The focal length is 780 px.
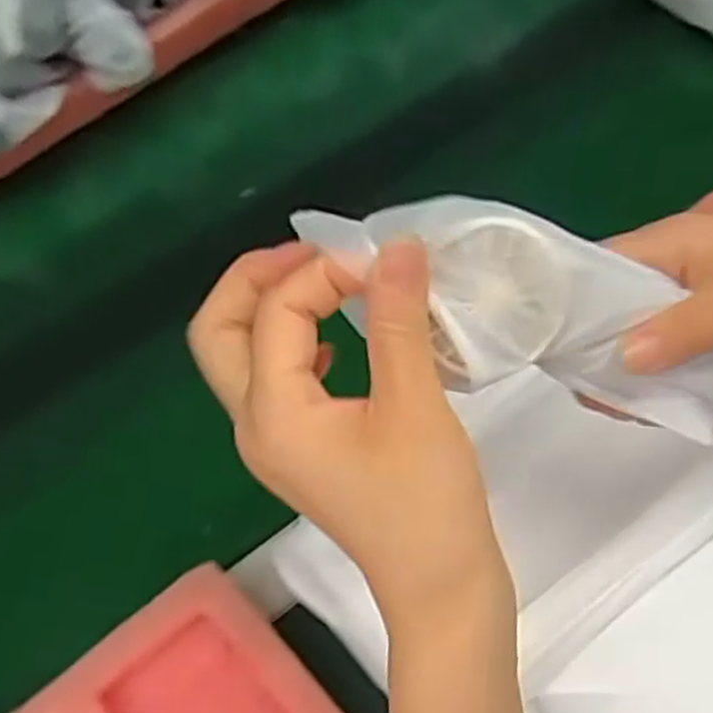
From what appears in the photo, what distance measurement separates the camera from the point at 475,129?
29.25 inches

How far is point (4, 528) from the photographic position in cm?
53.6

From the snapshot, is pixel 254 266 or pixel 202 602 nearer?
pixel 254 266

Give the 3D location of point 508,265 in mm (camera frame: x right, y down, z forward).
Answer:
(50, -28, 256)

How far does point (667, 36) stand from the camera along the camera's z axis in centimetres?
66.6

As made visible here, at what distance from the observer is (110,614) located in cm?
53.2

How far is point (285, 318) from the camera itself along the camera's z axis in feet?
0.813

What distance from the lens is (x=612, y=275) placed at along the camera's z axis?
10.48 inches

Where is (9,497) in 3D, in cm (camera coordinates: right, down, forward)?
(-22.2, 9.7, 54.0)

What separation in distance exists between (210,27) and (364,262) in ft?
1.683

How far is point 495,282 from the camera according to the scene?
25.8cm

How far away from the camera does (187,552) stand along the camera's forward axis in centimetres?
54.4

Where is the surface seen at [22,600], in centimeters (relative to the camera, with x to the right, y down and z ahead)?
(-21.5, 16.3, 52.8)

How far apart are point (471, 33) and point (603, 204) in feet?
0.685

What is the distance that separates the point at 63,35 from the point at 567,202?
46.9cm

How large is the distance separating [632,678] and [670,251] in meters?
0.231

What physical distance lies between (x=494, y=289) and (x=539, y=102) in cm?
51.3

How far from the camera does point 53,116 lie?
64.7 cm

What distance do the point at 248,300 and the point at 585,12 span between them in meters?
0.541
